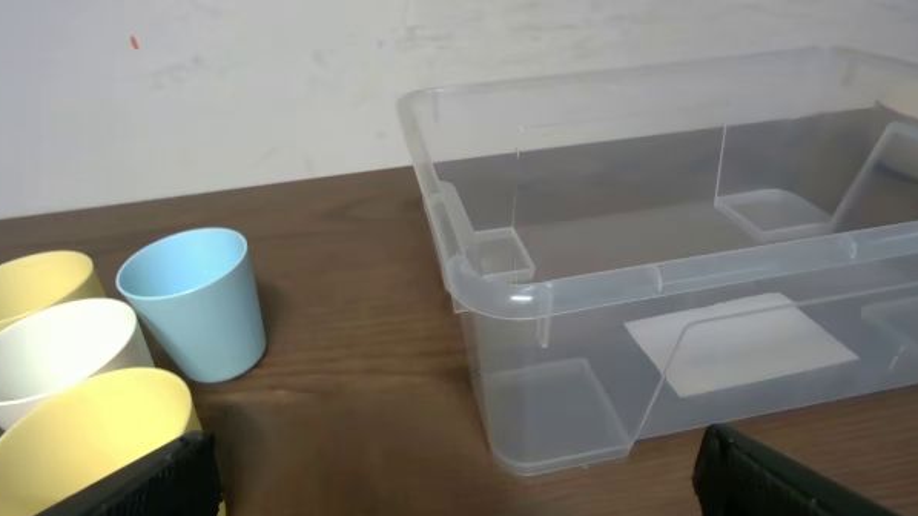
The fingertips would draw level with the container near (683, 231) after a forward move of 34.7 centimeters.
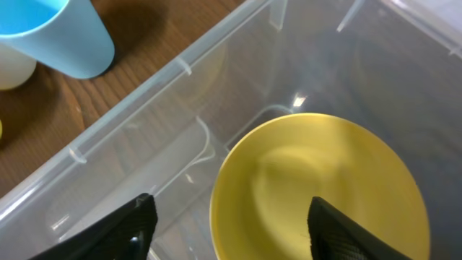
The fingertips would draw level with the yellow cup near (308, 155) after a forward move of 7.4 centimeters.
